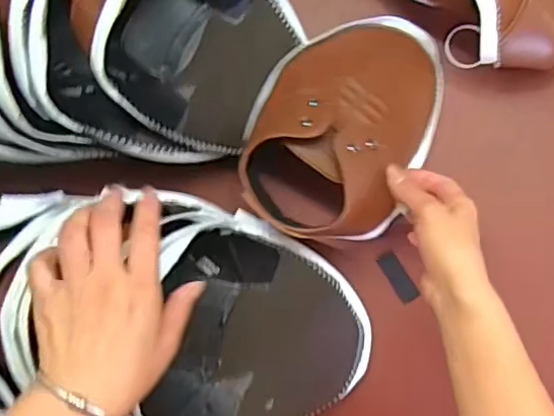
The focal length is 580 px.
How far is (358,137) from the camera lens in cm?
52.7

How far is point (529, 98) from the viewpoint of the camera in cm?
58.9

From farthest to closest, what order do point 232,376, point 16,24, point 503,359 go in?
point 232,376
point 16,24
point 503,359

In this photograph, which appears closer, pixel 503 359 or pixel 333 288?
pixel 503 359

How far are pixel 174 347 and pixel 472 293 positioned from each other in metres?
0.232

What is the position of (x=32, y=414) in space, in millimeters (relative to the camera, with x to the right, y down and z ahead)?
(-148, 127, 389)

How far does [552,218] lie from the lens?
59.5 centimetres

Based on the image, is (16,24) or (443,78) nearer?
(16,24)

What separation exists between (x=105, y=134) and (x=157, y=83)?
68 millimetres

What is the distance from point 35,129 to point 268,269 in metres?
0.238

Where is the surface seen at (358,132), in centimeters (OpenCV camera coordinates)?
(7.7, -7.1, 53.0)

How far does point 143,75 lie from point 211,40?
77 millimetres

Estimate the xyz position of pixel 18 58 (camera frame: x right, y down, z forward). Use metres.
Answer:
(-0.212, -0.125, 0.503)

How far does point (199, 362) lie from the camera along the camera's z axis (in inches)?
22.02

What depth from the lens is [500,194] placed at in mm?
607

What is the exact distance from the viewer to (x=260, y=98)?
1.932 feet

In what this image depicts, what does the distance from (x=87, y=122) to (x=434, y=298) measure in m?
0.336

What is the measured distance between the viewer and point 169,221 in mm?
528

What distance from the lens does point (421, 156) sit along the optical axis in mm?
586

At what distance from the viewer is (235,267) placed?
56.6 centimetres

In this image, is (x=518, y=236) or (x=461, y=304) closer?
(x=461, y=304)

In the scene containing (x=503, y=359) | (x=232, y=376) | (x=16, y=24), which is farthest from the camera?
(x=232, y=376)

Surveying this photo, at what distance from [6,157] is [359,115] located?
1.060 ft
